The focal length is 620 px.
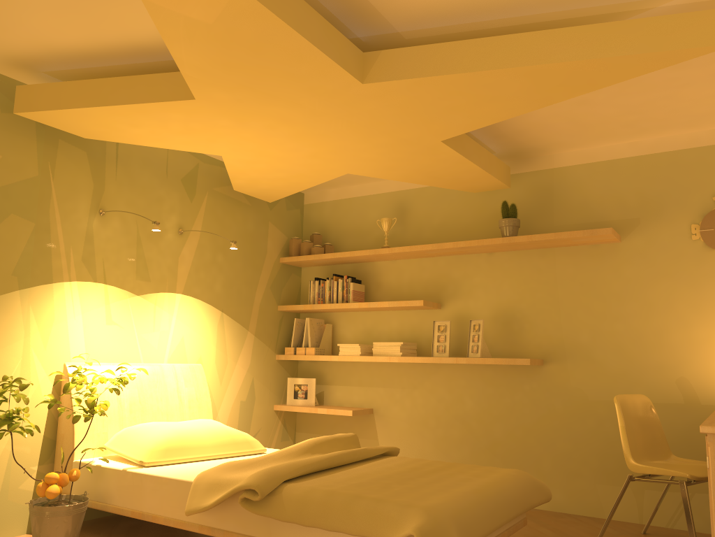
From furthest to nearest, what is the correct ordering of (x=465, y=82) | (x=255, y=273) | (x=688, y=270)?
(x=255, y=273)
(x=688, y=270)
(x=465, y=82)

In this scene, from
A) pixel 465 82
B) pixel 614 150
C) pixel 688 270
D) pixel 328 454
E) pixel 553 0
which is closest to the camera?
pixel 553 0

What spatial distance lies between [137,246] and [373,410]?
7.08 feet

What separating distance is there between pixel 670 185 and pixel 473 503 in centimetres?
259

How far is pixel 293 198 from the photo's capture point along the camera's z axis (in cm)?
537

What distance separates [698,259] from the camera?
3.77 metres

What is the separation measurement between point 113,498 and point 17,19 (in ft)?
7.48

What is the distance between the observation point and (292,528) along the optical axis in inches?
97.1

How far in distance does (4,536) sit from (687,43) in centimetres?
388

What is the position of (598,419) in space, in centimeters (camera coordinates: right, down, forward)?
(154, 96, 395)

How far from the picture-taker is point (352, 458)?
3084 millimetres

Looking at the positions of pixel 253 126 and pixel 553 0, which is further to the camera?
pixel 253 126

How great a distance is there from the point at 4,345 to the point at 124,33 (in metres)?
1.70

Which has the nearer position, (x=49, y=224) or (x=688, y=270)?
(x=49, y=224)

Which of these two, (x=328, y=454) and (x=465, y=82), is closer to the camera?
(x=465, y=82)

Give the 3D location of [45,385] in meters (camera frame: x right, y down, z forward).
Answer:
(-1.71, 0.64, 3.39)

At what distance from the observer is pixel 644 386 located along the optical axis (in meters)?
3.84

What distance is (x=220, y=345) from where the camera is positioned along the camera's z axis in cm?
452

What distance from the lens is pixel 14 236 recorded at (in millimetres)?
3295

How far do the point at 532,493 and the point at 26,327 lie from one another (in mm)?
2733

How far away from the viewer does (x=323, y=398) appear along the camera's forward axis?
5.10 meters

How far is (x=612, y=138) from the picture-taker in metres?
4.03

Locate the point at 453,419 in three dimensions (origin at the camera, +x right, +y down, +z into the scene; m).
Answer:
(0.69, 1.09, 4.47)
